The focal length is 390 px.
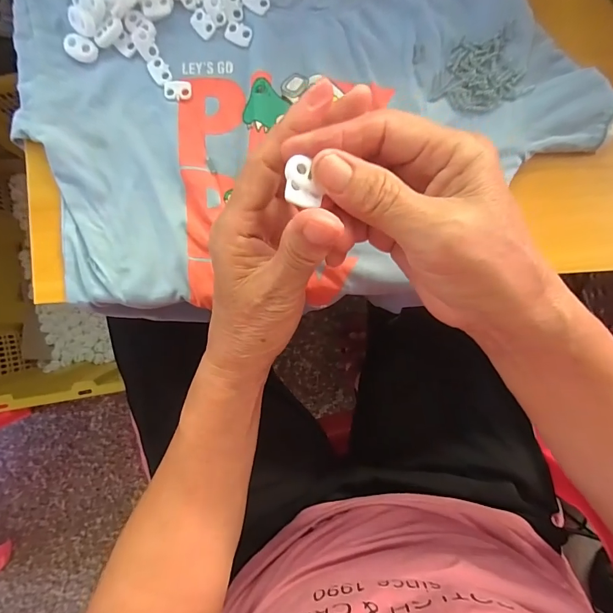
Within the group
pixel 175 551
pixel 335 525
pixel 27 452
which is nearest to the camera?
pixel 175 551

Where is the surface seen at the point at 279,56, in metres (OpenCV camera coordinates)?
(-0.020, -0.173, 0.273)

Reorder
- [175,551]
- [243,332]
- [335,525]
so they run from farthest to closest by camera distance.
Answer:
[335,525] > [175,551] > [243,332]

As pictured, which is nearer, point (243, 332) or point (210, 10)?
point (243, 332)

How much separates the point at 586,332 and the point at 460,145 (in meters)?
0.107

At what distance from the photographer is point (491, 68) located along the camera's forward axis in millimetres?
275

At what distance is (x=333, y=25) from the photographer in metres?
0.273

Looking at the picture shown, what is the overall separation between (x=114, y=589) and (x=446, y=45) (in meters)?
0.432

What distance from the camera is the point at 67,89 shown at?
26.4cm

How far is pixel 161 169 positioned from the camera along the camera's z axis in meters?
0.266

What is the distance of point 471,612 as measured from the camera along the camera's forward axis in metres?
0.215

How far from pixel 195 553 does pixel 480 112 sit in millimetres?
356

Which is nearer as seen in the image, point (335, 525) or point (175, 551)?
point (175, 551)

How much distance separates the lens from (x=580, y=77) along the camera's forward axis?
269 millimetres

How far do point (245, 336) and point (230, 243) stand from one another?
5.3cm

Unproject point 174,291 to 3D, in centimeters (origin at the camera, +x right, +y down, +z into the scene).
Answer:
(-9.2, -1.0, 26.7)

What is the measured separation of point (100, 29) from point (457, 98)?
248mm

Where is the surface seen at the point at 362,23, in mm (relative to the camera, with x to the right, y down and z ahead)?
(38, -195, 273)

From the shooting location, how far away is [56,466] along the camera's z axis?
784mm

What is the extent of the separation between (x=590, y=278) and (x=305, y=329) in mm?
470

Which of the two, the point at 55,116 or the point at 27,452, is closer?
the point at 55,116

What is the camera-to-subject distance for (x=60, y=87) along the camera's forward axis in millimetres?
263

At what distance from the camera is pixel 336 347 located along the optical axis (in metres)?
0.801
